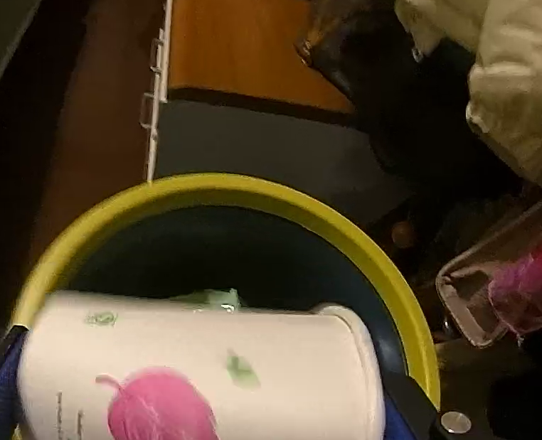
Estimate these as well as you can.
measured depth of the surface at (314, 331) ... 10.2 cm
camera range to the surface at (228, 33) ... 62.6 cm
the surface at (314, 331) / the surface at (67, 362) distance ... 5.7 cm
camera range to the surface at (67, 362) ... 8.3 cm
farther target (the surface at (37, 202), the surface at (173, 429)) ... the surface at (37, 202)
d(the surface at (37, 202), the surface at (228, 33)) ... 77.7 cm
